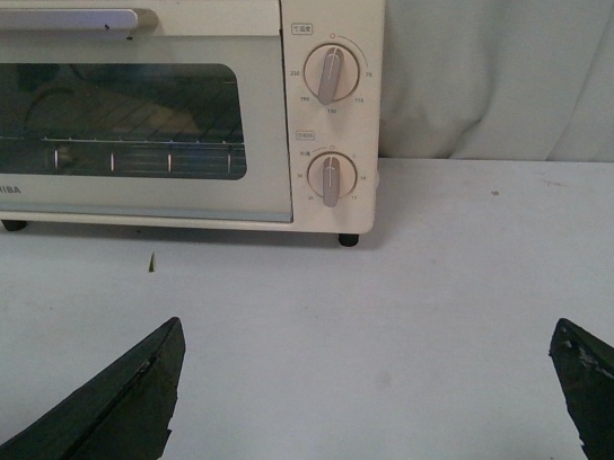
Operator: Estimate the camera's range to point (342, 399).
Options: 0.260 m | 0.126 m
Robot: 0.260 m
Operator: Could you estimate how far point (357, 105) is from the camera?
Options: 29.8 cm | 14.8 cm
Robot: 29.8 cm
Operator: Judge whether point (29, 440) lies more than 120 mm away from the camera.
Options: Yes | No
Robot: No
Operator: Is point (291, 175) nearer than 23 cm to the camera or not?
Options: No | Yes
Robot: No
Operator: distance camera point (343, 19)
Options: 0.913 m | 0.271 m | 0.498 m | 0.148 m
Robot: 0.271 m
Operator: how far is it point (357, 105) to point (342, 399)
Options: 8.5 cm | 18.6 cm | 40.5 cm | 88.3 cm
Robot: 18.6 cm
